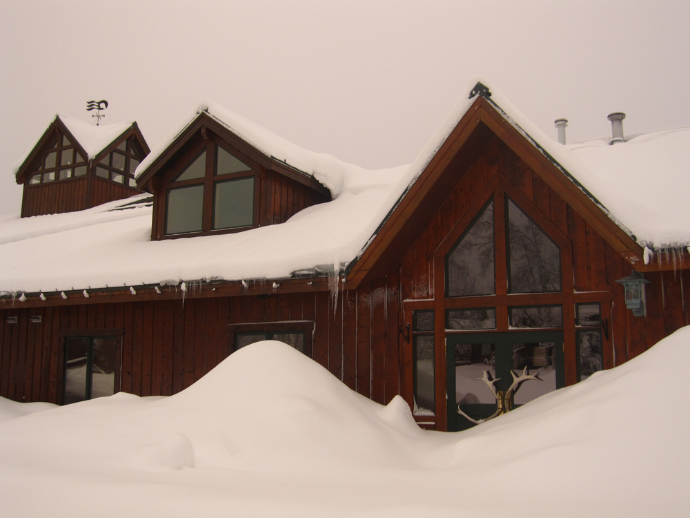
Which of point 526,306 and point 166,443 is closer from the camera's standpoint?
point 166,443

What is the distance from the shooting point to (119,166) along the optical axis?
1862cm

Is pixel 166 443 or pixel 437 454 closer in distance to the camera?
pixel 166 443

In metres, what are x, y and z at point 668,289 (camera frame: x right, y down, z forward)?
(3.39, 0.32, 5.98)

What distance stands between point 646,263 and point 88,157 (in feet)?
52.4

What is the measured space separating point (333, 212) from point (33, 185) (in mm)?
13118

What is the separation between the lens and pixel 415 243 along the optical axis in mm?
7363

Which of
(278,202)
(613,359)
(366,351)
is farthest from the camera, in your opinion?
(278,202)

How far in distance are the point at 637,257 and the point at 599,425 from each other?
2329mm

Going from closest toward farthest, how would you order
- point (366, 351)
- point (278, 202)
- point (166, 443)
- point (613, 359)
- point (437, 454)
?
1. point (166, 443)
2. point (437, 454)
3. point (613, 359)
4. point (366, 351)
5. point (278, 202)

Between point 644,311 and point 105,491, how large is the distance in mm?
5336

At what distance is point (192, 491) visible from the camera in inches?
134

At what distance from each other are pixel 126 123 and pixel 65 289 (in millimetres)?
11702

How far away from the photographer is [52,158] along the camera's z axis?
18141 mm

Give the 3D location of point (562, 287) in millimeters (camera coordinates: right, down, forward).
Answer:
(2487, 328, 6539)

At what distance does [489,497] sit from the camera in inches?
132

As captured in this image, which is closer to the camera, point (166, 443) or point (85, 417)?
point (166, 443)

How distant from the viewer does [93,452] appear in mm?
4352

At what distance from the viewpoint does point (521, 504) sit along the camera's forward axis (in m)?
3.19

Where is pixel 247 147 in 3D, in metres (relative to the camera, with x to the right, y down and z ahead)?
(-1.66, -1.90, 9.70)

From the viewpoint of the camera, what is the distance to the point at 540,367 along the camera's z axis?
21.5 ft

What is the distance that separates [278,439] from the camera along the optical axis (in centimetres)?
463

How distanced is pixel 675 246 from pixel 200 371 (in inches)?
249
